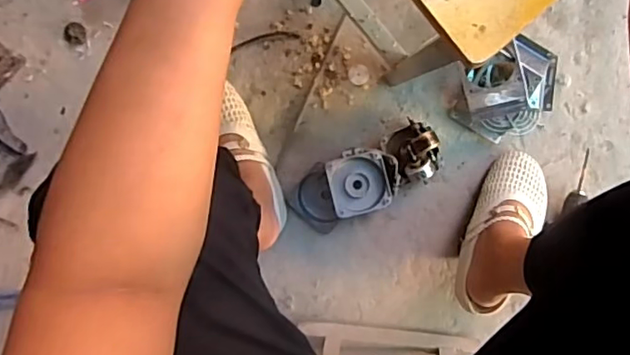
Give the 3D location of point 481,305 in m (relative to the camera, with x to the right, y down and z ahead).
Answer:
(0.237, 0.181, 0.765)

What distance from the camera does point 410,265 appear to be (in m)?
0.876

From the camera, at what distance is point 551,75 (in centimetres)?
81.6

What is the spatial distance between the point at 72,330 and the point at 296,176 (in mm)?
591

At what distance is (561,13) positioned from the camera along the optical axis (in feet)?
2.667

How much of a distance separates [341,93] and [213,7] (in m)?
0.553

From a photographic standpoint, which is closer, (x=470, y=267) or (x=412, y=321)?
(x=470, y=267)

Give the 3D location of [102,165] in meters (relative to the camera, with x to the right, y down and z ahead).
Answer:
(-0.104, -0.007, 0.305)

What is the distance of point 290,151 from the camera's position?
86.4 centimetres

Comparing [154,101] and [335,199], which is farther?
[335,199]

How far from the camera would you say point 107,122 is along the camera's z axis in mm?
306

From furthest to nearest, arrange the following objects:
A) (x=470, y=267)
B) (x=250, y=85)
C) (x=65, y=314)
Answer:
(x=250, y=85)
(x=470, y=267)
(x=65, y=314)

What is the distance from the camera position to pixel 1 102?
86.3cm

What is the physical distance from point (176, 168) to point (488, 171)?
2.031 feet

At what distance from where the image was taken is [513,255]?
0.713m

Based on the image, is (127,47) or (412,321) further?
(412,321)

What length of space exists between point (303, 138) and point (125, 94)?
0.563 m

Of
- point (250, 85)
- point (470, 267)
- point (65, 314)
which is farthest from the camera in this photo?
point (250, 85)

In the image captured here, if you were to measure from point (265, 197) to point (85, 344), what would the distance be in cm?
50.1

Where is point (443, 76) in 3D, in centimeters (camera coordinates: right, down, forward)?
(20.0, -15.6, 82.8)

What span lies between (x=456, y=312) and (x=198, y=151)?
66.2 cm

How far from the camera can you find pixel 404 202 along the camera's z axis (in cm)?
86.9

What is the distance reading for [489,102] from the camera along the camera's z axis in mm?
829
